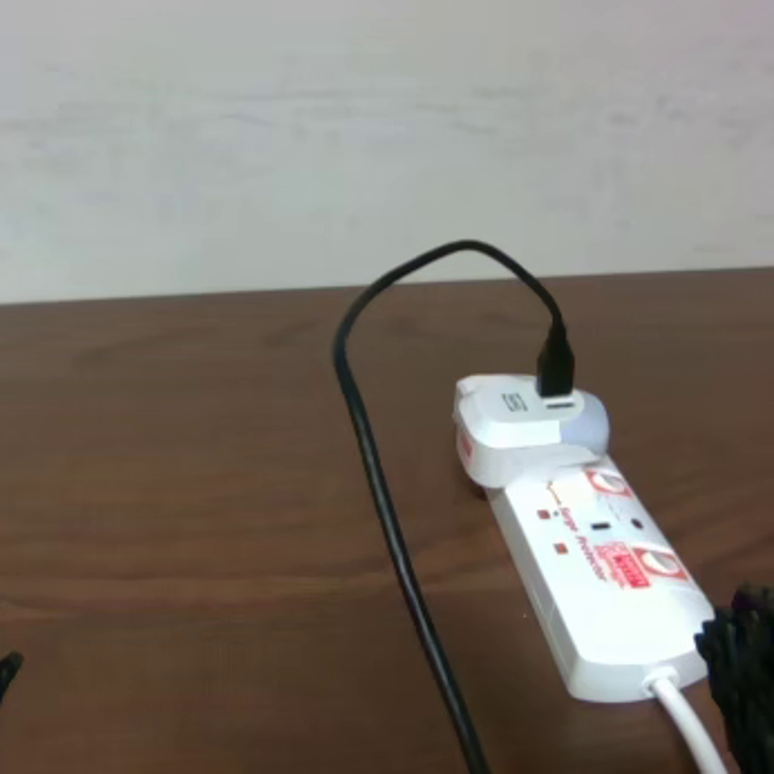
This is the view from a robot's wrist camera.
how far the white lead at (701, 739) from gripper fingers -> around 21.4 cm
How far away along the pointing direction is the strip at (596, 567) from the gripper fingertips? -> around 17.2 cm
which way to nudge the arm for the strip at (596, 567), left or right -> right
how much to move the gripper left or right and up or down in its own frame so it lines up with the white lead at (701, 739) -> 12.5 cm right; 13.8 cm down
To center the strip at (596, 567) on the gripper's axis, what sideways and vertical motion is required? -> 10.5 cm right; 11.6 cm down
